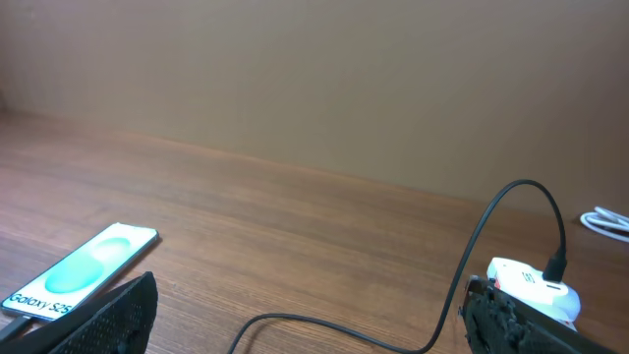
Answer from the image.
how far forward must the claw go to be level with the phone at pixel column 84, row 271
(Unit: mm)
Around 185 millimeters to go.
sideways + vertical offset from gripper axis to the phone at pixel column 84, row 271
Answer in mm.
Move the gripper 239 millimeters to the left and 157 millimeters down.
